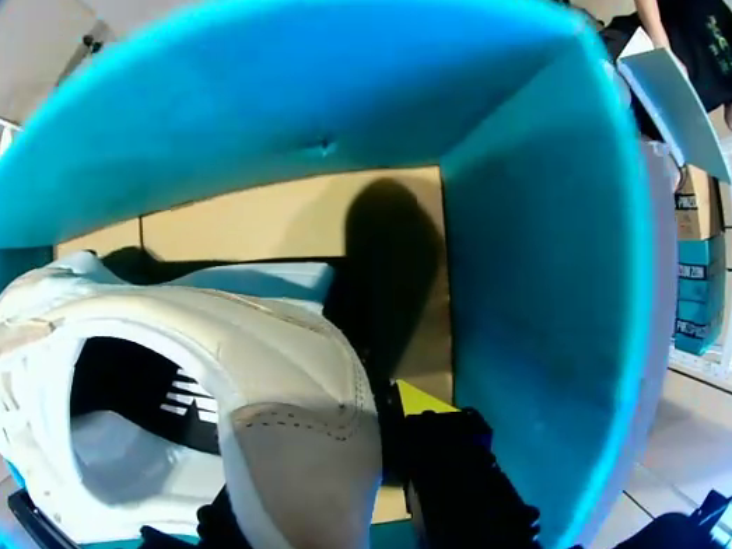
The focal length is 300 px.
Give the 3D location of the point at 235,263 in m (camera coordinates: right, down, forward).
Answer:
(-0.082, -0.007, 0.172)

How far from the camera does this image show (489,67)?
2.51 inches

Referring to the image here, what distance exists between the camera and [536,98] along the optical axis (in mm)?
65

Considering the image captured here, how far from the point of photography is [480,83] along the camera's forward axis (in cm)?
7.3

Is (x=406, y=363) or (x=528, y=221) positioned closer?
(x=528, y=221)

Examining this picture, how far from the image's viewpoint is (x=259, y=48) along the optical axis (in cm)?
5.0

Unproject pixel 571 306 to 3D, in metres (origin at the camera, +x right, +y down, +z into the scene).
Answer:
(0.059, 0.009, 0.069)

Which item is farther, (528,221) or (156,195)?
(156,195)

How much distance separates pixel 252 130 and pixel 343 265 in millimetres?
99

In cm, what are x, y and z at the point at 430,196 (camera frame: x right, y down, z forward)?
(4.0, -4.8, 17.4)

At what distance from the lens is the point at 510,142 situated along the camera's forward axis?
0.09 meters

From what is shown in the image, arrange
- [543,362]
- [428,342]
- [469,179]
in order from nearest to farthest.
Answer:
[543,362] → [469,179] → [428,342]

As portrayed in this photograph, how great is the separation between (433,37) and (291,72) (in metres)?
0.04

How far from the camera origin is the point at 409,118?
0.332ft

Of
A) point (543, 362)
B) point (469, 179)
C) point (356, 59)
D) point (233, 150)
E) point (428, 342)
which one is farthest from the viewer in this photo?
point (428, 342)

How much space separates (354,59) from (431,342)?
0.16 meters

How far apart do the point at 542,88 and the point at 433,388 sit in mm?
181

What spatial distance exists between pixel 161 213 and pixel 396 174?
0.16 metres

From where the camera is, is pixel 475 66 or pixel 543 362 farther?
pixel 543 362

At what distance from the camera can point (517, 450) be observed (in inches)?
3.94

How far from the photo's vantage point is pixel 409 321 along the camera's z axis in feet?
0.59

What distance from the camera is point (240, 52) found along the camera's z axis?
0.161 ft

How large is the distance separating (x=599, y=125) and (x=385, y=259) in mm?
140
